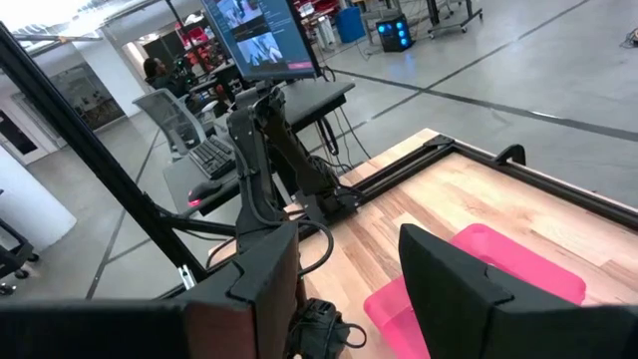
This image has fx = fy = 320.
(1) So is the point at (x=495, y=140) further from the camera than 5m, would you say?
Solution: No.
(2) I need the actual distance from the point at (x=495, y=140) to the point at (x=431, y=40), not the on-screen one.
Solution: About 3.38m.
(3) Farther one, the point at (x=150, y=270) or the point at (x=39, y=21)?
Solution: The point at (x=39, y=21).
